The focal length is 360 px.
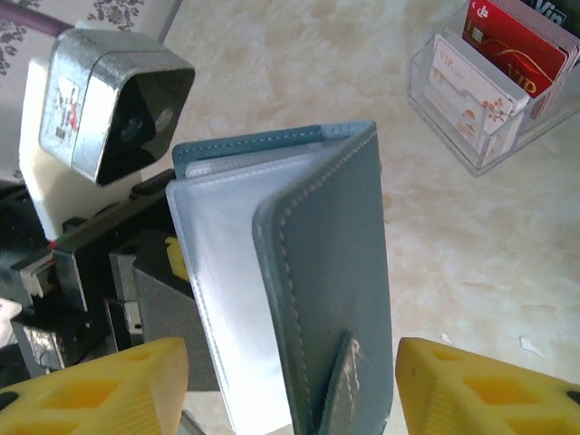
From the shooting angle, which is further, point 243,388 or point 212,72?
point 212,72

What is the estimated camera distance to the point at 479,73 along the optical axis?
253mm

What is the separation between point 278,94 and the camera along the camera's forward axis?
1.458 ft

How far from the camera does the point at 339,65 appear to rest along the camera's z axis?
0.40 meters

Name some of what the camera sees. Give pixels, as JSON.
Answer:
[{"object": "clear plastic box", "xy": [471, 136]}, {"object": "card holder", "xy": [340, 263]}]

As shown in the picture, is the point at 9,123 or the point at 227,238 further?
the point at 9,123

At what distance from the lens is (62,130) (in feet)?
0.36

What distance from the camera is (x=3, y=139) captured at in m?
0.57

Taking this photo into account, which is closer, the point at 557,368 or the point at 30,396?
the point at 30,396

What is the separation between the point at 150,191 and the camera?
166mm

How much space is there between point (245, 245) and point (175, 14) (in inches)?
28.81

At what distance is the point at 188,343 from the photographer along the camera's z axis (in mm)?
121

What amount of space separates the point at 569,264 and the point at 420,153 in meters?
0.14

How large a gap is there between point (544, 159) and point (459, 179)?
0.195 ft

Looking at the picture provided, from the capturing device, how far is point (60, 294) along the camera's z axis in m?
0.12

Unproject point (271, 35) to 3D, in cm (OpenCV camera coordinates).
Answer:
(-2.6, -25.4, 48.5)

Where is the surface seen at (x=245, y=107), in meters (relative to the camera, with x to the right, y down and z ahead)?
(-0.060, -0.151, 0.473)

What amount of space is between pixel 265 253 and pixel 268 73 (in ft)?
1.49
